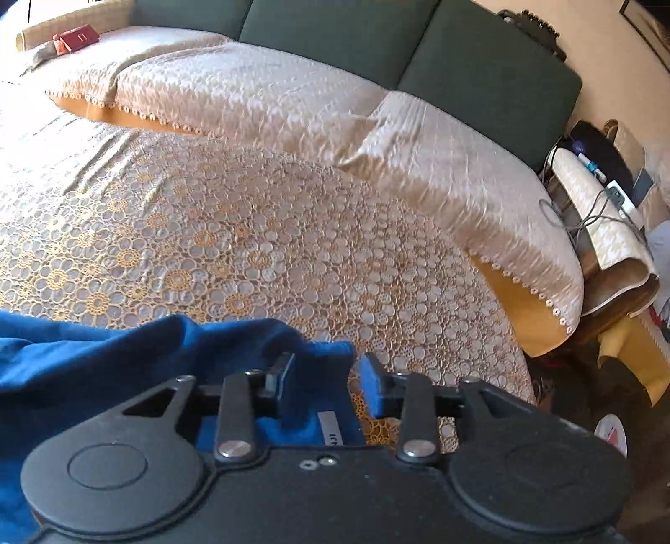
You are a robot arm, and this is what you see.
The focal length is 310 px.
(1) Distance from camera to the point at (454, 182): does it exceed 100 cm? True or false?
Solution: false
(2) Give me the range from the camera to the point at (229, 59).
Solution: The point at (229, 59) has a depth from the camera of 63.6 cm.
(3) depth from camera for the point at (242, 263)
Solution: Judging by eye, the point at (242, 263) is 22.8 cm from the camera.
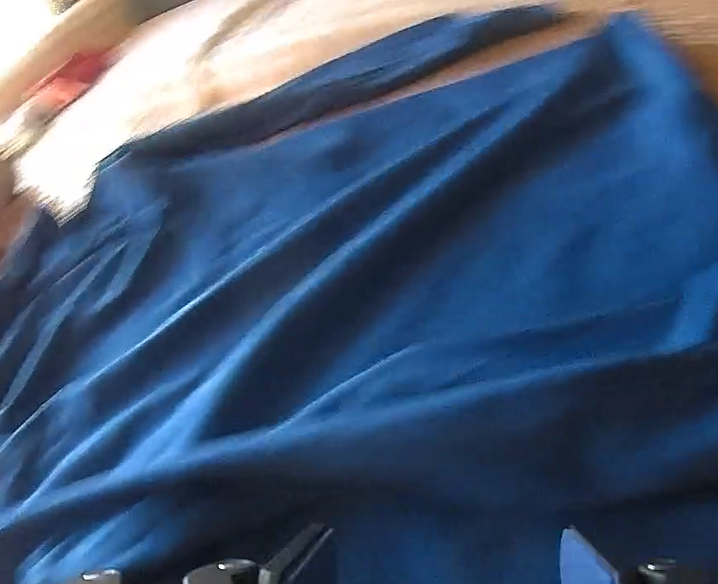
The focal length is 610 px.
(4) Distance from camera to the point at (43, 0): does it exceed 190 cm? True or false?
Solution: false
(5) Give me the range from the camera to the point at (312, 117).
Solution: The point at (312, 117) has a depth from the camera of 50.3 cm.
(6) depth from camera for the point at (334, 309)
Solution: Judging by eye, the point at (334, 309) is 32.8 cm from the camera.
